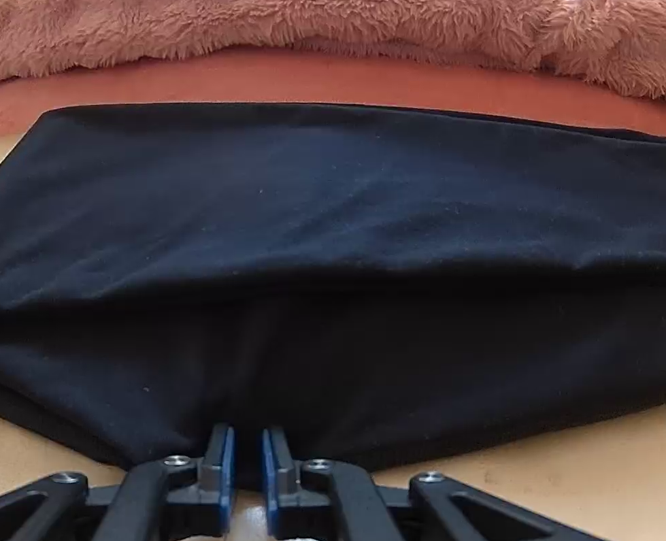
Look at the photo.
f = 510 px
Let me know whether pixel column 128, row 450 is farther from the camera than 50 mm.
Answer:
Yes.
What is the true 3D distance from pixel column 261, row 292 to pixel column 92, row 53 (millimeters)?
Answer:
326 mm.
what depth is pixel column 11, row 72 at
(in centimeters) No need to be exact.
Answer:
37 cm.
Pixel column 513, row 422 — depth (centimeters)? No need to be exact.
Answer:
15 cm.
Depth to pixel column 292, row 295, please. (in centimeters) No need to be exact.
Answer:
17 cm.
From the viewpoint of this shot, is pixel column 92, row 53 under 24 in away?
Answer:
Yes.
